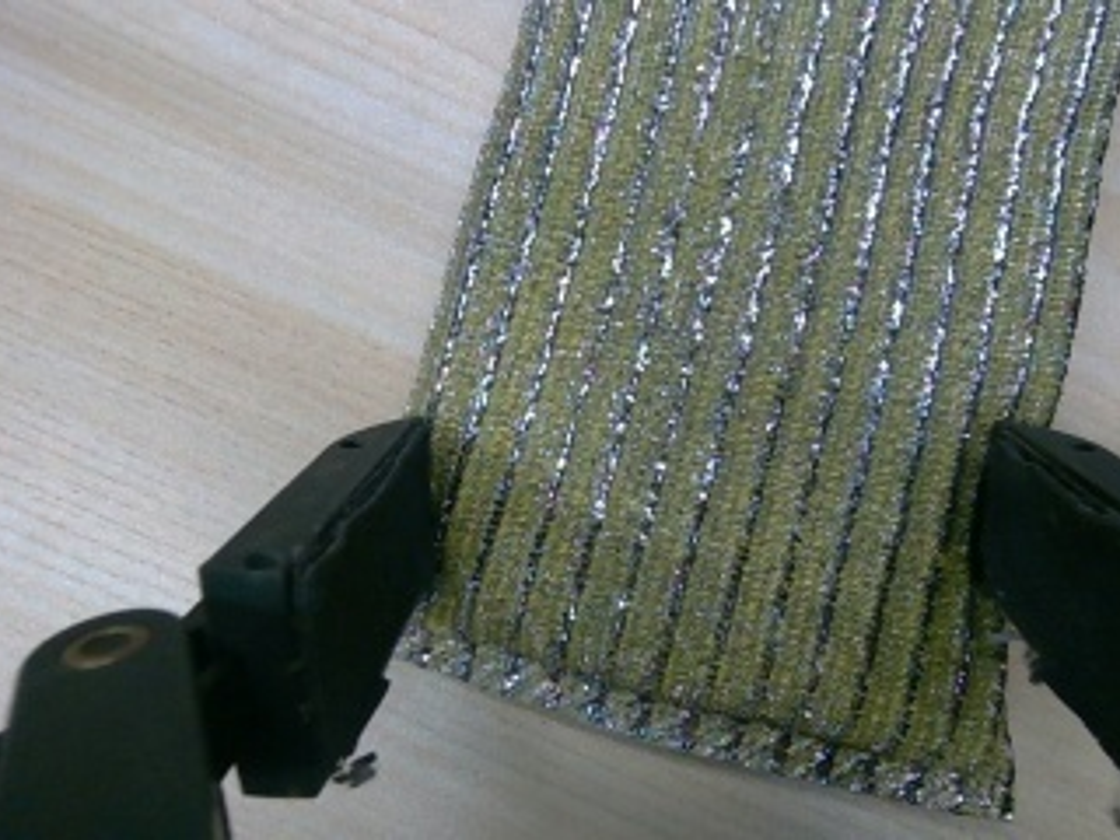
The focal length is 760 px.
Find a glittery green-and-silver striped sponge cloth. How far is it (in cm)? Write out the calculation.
Location: (757, 316)
Edges: (444, 304), (1051, 406)
Size in pixels = sqrt((1051 - 444)^2 + (406 - 304)^2) = 616 px
Real size: about 8.0 cm
Distance from the camera = focal length * real size / size in pixels = 760 * 8.0 / 616 = 9.9 cm
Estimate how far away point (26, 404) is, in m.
0.116
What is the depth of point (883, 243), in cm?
10.0
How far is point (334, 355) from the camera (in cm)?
11.8
